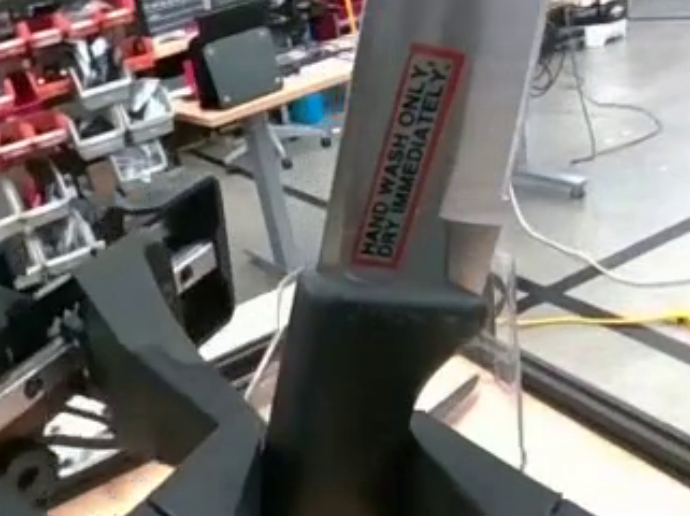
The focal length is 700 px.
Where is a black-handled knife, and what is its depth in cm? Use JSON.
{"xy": [428, 106], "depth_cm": 7.4}
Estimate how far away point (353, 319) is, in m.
0.082
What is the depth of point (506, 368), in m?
0.534
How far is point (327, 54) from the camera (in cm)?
247.5
